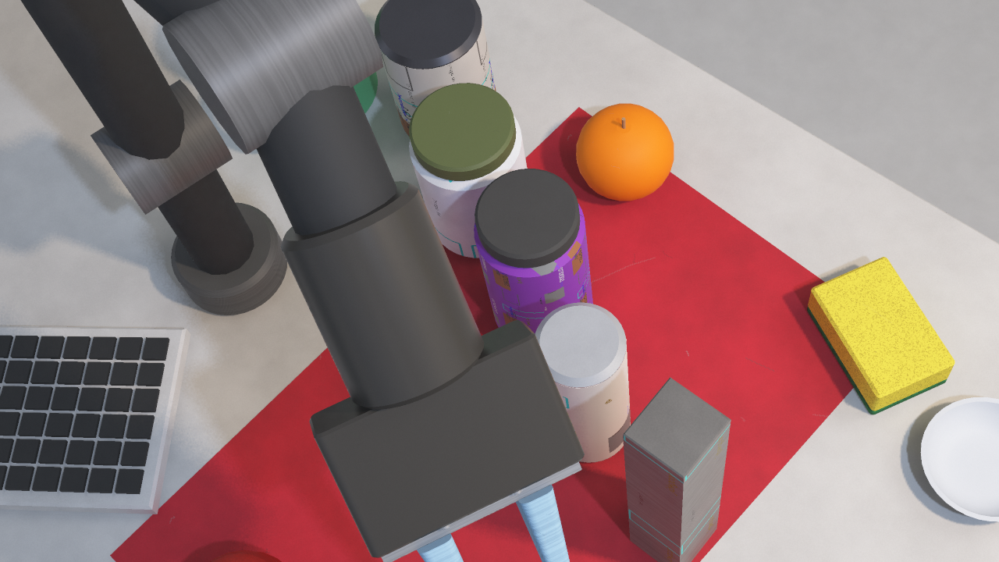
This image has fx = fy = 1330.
How far is the spot at [329, 487] from me, looking through this camera? 869 millimetres
Estimate how far the can at [431, 48] lies from the jar at [462, 155] in the physical scene. 94 millimetres
Which of the spot at [51, 59] and the can at [431, 48] is at the front, depth-wise? the can at [431, 48]
Estimate the camera's range to the jar at [462, 155]. 836 millimetres
Which one is deeper in the image, the spot at [53, 69] or the sponge at [879, 336]? the spot at [53, 69]
Between the sponge at [879, 336] and the spot at [856, 61], how far is it? 1279 millimetres
